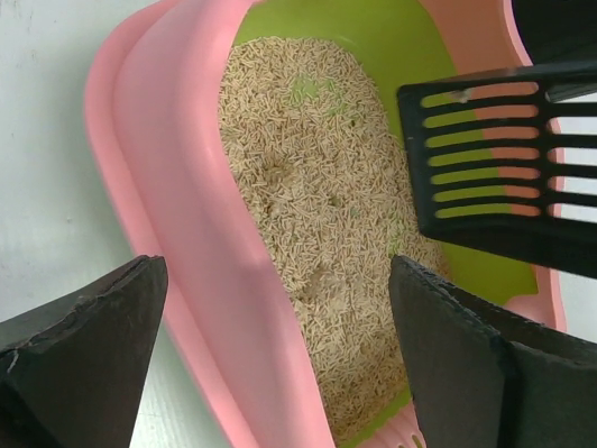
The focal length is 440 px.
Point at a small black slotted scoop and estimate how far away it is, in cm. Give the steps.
Location: (487, 167)
Edge pixels: (515, 69), (515, 258)
Size in the image = 258 - 69 = 189 px
Real size ~ 9.3 cm
Depth = focal length * real size / size in the image = 440 * 9.3 / 189 = 21.7 cm
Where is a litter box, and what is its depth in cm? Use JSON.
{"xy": [420, 7], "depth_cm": 31.1}
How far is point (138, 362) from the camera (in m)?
0.123
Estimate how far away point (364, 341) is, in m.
0.346
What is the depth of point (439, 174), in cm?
24.1
